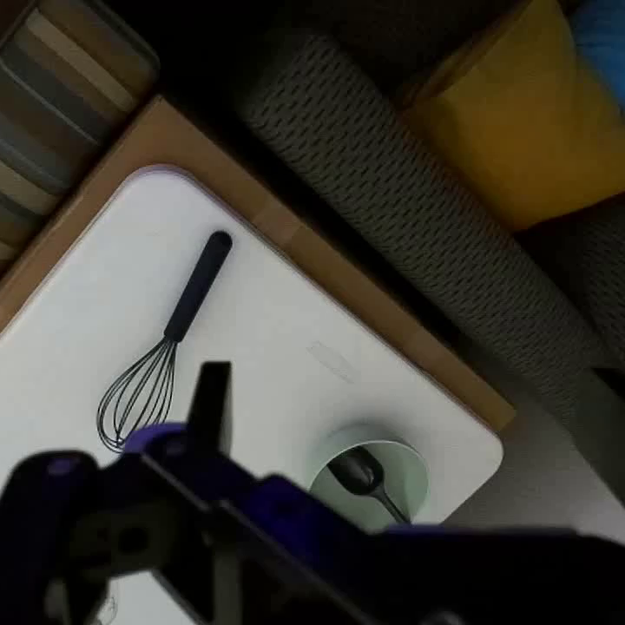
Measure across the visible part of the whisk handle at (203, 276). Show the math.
Real size ≈ 12.8 cm
Edge pixels: (172, 339), (225, 232)
Size in pixels = sqrt((225 - 172)^2 + (339 - 232)^2) = 119 px
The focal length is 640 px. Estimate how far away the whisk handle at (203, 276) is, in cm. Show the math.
Distance from the camera = focal length * real size / size in pixels = 640 * 12.8 / 119 = 68.8 cm
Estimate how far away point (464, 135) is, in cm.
70.9
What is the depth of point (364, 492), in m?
0.80
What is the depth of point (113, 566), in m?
0.11
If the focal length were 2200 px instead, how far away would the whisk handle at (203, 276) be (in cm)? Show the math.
Distance from the camera = focal length * real size / size in pixels = 2200 * 12.8 / 119 = 236.6 cm
